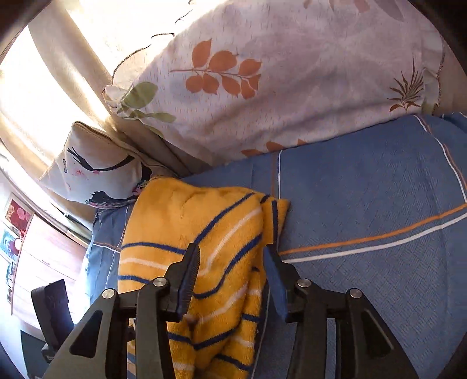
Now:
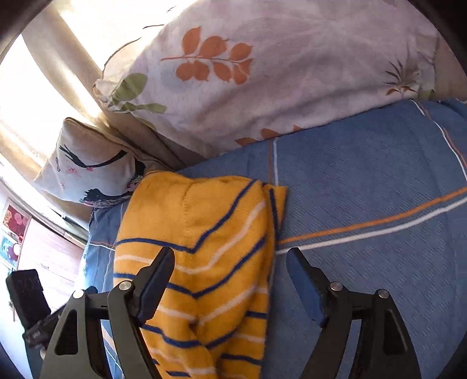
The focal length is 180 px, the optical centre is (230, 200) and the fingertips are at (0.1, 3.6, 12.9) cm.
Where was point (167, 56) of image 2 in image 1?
[176, 67]
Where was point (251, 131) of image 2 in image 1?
[256, 143]
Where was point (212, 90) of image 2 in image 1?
[221, 103]
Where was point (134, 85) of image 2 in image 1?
[143, 94]
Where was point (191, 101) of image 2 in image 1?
[200, 112]
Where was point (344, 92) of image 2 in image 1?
[349, 108]
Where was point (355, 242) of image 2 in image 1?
[352, 256]
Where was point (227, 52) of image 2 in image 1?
[236, 67]
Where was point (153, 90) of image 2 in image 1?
[163, 100]
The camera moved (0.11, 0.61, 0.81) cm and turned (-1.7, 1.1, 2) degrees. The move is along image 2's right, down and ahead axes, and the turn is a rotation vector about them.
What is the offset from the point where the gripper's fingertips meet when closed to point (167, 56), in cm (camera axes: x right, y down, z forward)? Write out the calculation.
Match in image 1: (176, 67)
Lens distortion: too large to triangulate
Estimated depth ≈ 13.0 cm
Right of the camera ≈ -6.5 cm
Down from the camera ≈ -14.7 cm
Offset = (right, down, depth) − fingertips = (-6.5, -14.7, 13.0) − (0.1, 3.6, 12.9) = (-6.6, -18.3, 0.1) cm
Between the fingers? no
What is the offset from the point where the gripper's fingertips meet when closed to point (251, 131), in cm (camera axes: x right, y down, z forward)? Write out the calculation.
Match in image 1: (256, 143)
Lens distortion: small
Corrected for the turn = (256, 143) rotated by (1.7, -1.1, -2) degrees = (251, 136)
Parallax in y = 136 − 131 = 5 px, too small to triangulate
Estimated depth ≈ 22.8 cm
Right of the camera ≈ 2.7 cm
Down from the camera ≈ -9.3 cm
Offset = (right, down, depth) − fingertips = (2.7, -9.3, 22.8) − (0.1, 3.6, 12.9) = (2.6, -12.9, 9.9) cm
Between the fingers? no
